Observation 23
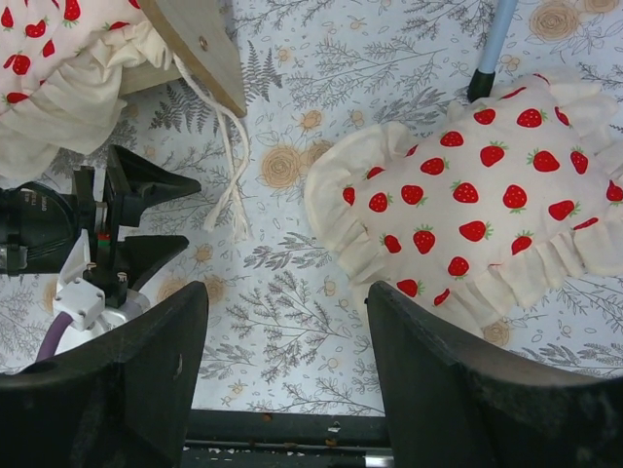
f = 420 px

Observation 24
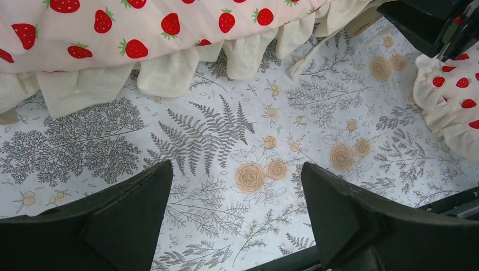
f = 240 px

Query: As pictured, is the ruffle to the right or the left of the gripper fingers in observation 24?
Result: Right.
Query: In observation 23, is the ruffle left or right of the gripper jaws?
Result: Left.
